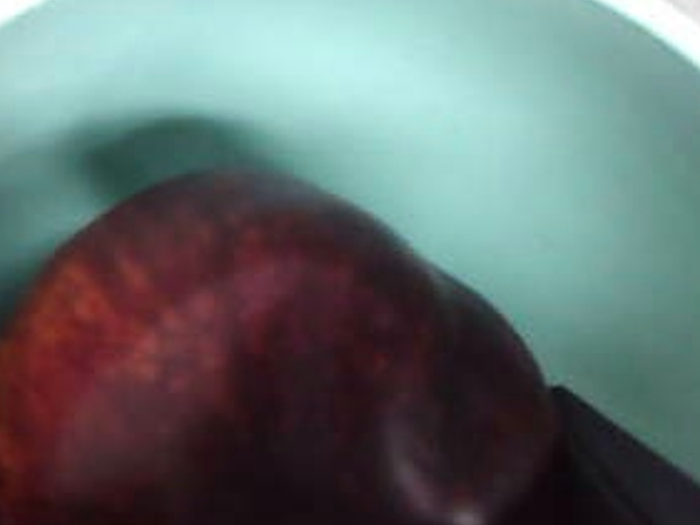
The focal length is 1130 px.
- Please tell me the depth of the point at column 342, row 486 as seen from the camera. (Unit: millimeters)
- 94 mm
- quick check: the point at column 472, row 242 or the point at column 88, row 103 closer to cam?
- The point at column 88, row 103
- Compute the depth of the point at column 173, row 182 in camera coordinates. (Unit: millimeters)
- 113 mm
